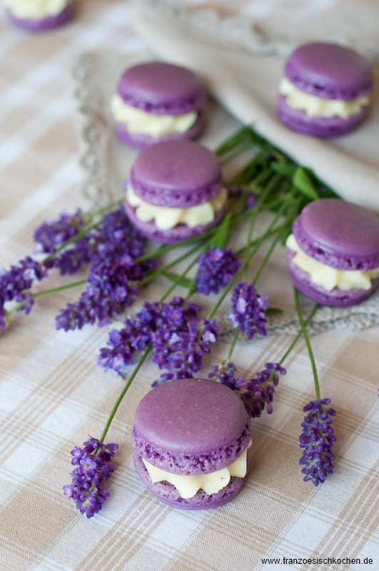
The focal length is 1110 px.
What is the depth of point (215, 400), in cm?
43.5
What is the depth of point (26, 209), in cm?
59.5
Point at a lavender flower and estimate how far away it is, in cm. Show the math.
Pixel: (108, 275)
Edge pixels: (80, 328), (131, 227)
Size in the image = sqrt((131 - 80)^2 + (328 - 227)^2) = 113 px
Actual size ≈ 5.3 cm
Distance from the camera = focal length * actual size / size in the image = 1110 * 5.3 / 113 = 52.1 cm
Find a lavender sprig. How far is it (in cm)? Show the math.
Pixel: (315, 424)
Edge pixels: (297, 290), (321, 482)
Size in the image = sqrt((321 - 297)^2 + (482 - 290)^2) = 193 px
Actual size ≈ 7.8 cm
Distance from the camera = focal length * actual size / size in the image = 1110 * 7.8 / 193 = 44.9 cm
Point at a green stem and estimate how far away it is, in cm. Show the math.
Pixel: (139, 362)
Edge pixels: (100, 441), (195, 260)
Size in the image = sqrt((195 - 100)^2 + (441 - 260)^2) = 204 px
Actual size ≈ 8.6 cm
Distance from the camera = focal length * actual size / size in the image = 1110 * 8.6 / 204 = 46.8 cm
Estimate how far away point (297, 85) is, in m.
0.605
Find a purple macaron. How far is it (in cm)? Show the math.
Pixel: (190, 439)
Edge pixels: (185, 509), (195, 379)
Size in the image = sqrt((195 - 185)^2 + (509 - 379)^2) = 130 px
Actual size ≈ 5.0 cm
Distance from the camera = focal length * actual size / size in the image = 1110 * 5.0 / 130 = 42.7 cm
